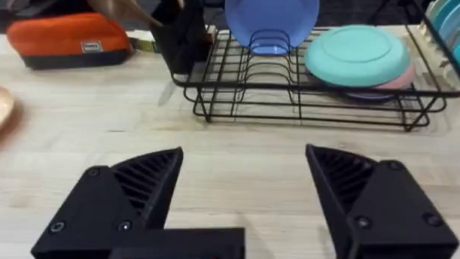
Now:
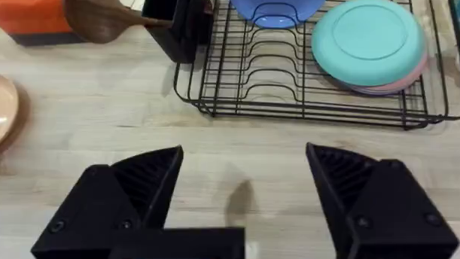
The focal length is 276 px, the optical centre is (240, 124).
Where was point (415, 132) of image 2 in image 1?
[414, 134]
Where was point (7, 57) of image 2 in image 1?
[13, 78]
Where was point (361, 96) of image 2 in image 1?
[356, 102]
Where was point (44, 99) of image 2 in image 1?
[39, 110]
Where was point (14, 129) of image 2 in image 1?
[1, 133]
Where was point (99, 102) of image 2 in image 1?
[93, 111]
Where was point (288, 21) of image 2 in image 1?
[281, 49]
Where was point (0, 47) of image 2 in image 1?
[9, 71]
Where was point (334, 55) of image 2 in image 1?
[326, 62]
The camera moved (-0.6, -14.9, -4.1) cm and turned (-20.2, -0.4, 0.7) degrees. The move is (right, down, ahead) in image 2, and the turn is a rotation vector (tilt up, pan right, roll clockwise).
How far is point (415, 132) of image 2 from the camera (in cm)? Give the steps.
In image 1: (414, 134)
Lens distortion: small
Corrected for the turn = (414, 134) rotated by (20.2, 0.4, -0.7) degrees = (426, 31)
Shift in y = 31 - 132 = -101 px
Pixels from centre = 31 - 124 = -93 px
Depth = (focal length × move down - pixels from centre × move ahead) / shift = (276 × (-14.9) - (-93) × (-4.1)) / (-101) = (-4112.4 - 381.3) / (-101) = -4493.7 / (-101) = 44.5 cm
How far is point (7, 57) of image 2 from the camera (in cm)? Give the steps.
In image 1: (13, 78)
Lens distortion: small
Corrected for the turn = (13, 78) rotated by (20.2, 0.4, -0.7) degrees = (-15, -29)
Shift in y = -29 - 57 = -86 px
Pixels from centre = -29 - 124 = -153 px
Depth = (focal length × move down - pixels from centre × move ahead) / shift = (276 × (-14.9) - (-153) × (-4.1)) / (-86) = (-4112.4 - 627.3) / (-86) = -4739.7 / (-86) = 55.1 cm
